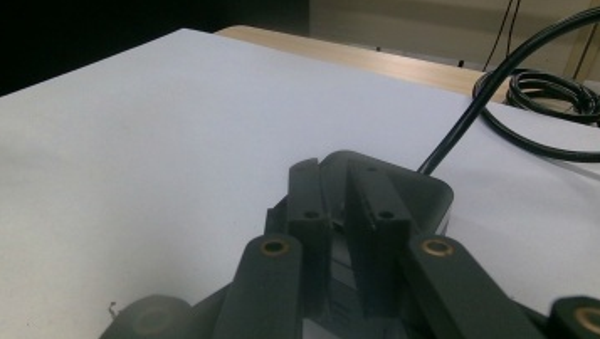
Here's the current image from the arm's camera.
Depth estimate for the spot at pixel x=246, y=193, please. I need it in centimetres. No need to be exact. Approximately 24 cm.
Please compare the spot at pixel x=17, y=19 and the spot at pixel x=226, y=2 and say which is nearer to the camera. The spot at pixel x=17, y=19 is closest.
I want to know how far the spot at pixel x=394, y=46 is from the spot at pixel x=17, y=19. I need it in centimetres. No need to be exact. The distance is about 123 cm.
